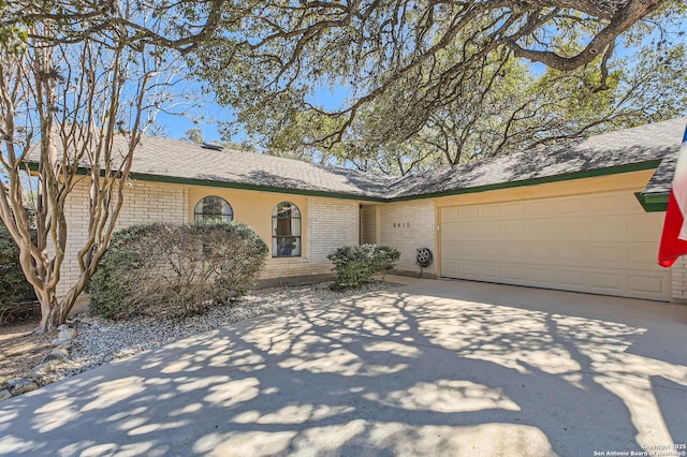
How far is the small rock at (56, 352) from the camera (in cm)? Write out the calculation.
Edges: (46, 355), (68, 354)
Physical span ≈ 27.7 cm
Span in the image = √((68 − 46)² + (355 − 354)²) = 22 px
Focal length ≈ 330 px
Depth = focal length × physical span ÷ span in the image = 330 × 27.7 ÷ 22 = 415.5 cm
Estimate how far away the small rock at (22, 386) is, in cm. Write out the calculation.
Edges: (10, 391), (37, 383)
Physical span ≈ 29.5 cm
Span in the image = √((37 − 10)² + (391 − 383)²) = 28 px
Depth = focal length × physical span ÷ span in the image = 330 × 29.5 ÷ 28 = 347.7 cm
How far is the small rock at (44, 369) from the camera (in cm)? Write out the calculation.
Edges: (28, 375), (62, 361)
Physical span ≈ 42.2 cm
Span in the image = √((62 − 28)² + (375 − 361)²) = 37 px
Depth = focal length × physical span ÷ span in the image = 330 × 42.2 ÷ 37 = 376.4 cm
